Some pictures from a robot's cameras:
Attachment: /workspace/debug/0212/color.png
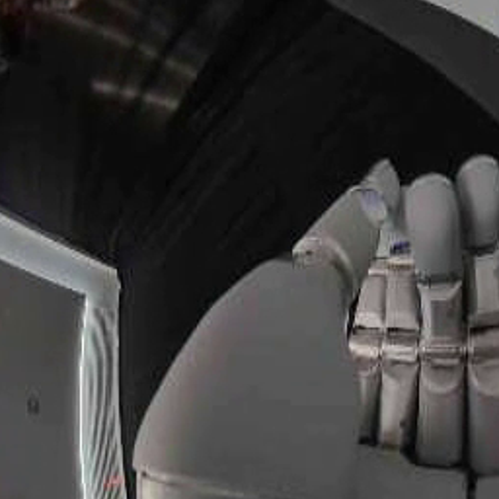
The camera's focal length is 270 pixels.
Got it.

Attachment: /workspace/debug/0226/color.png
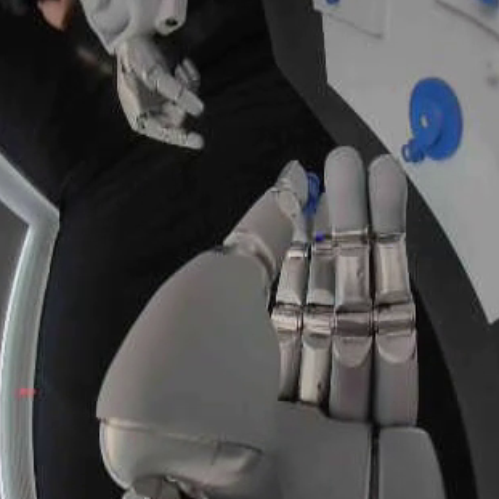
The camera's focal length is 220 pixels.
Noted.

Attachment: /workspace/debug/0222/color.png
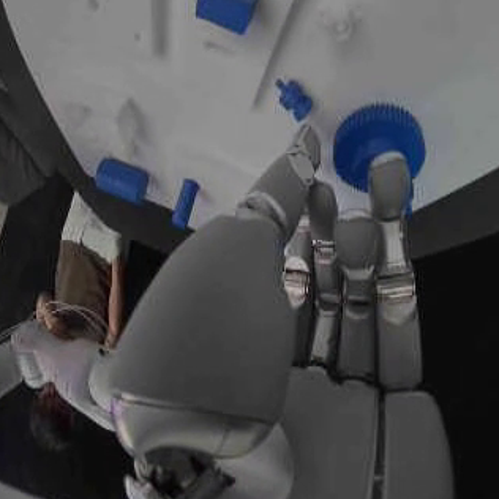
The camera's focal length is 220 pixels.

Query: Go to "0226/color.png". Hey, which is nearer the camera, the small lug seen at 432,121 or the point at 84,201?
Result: The small lug seen at 432,121
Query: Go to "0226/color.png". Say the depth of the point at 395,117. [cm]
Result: About 20.2cm
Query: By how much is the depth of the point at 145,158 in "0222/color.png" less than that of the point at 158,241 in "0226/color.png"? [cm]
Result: 56.6cm
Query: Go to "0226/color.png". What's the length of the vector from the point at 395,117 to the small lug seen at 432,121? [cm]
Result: About 7.7cm
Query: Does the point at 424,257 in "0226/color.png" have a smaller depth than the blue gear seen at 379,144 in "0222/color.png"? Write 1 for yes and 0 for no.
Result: 0
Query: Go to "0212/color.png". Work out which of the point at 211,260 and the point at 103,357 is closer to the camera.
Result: The point at 211,260
